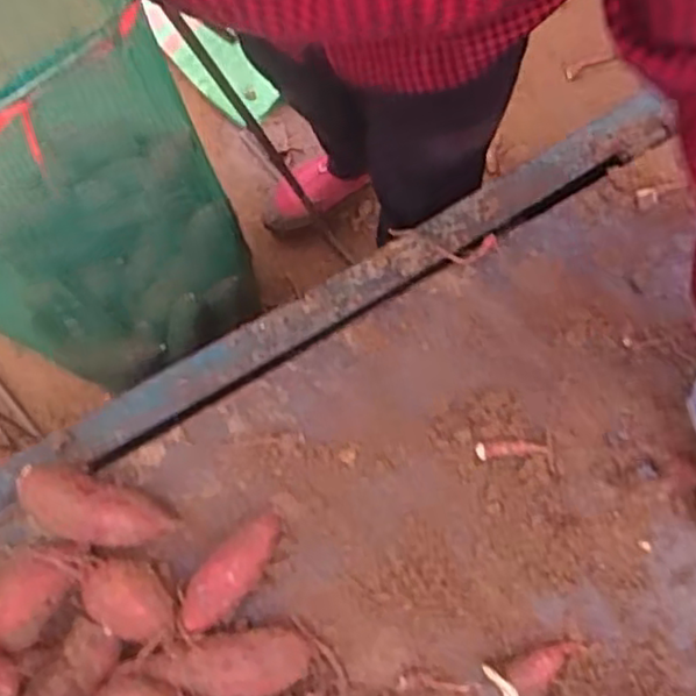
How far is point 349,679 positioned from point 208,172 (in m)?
0.620

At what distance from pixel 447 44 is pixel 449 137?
0.141 metres

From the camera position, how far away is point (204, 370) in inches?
26.14

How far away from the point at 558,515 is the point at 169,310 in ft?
1.796

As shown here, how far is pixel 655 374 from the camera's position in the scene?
61.3 centimetres

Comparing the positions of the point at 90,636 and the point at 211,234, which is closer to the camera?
the point at 90,636

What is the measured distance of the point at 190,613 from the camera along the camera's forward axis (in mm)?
575

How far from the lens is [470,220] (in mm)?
673

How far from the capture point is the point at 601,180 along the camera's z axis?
2.131 ft

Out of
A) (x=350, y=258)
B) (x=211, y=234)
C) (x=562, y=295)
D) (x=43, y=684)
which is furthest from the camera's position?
(x=350, y=258)

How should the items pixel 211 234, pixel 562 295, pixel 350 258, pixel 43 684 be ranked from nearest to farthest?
1. pixel 43 684
2. pixel 562 295
3. pixel 211 234
4. pixel 350 258

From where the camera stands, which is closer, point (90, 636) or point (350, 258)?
point (90, 636)

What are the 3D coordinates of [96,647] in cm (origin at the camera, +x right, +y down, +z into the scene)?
(-16.9, 20.1, 57.2)

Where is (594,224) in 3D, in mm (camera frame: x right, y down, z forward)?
(206, -105, 644)

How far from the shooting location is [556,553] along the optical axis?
0.589 meters

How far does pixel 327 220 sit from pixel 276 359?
662mm

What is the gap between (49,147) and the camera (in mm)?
951

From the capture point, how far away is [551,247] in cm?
64.2

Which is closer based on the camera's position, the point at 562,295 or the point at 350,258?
the point at 562,295

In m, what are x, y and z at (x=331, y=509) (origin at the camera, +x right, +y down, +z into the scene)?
(-0.011, 0.119, 0.615)

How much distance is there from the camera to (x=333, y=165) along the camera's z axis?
1.191 m

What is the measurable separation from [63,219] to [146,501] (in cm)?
52.4

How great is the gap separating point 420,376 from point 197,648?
0.249 meters
